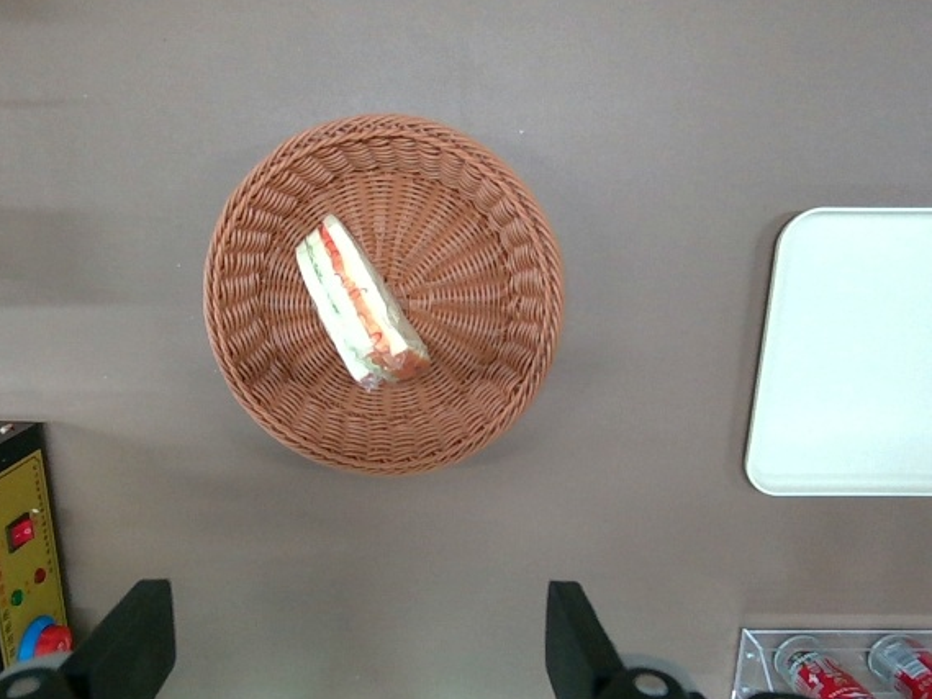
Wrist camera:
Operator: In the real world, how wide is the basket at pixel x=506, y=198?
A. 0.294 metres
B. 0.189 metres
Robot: A.
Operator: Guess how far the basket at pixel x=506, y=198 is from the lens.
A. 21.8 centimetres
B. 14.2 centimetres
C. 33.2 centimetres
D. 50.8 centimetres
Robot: D.
